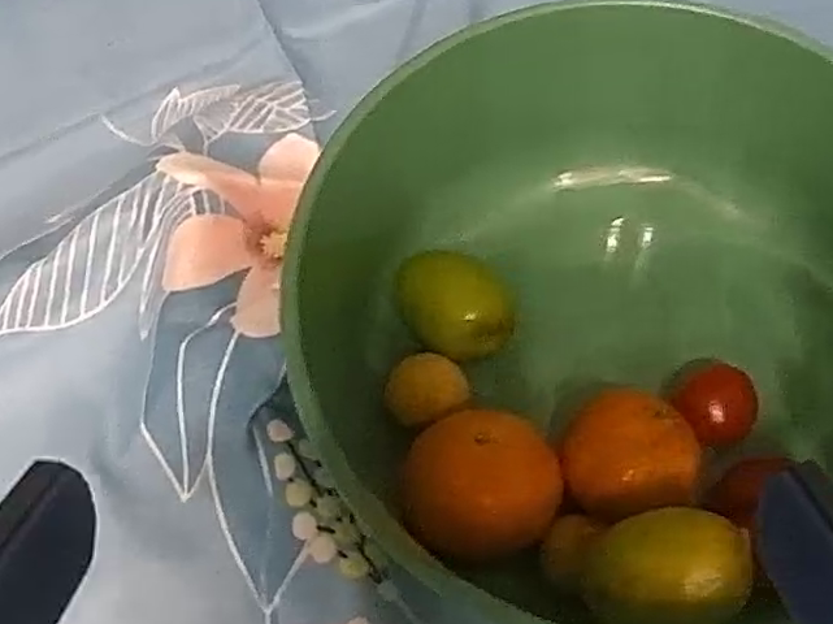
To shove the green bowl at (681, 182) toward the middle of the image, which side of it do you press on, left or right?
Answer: Right.
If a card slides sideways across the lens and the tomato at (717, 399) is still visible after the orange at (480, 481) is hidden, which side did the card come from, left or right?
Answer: Left.
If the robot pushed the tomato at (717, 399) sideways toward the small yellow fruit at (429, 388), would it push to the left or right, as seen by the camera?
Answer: Left.
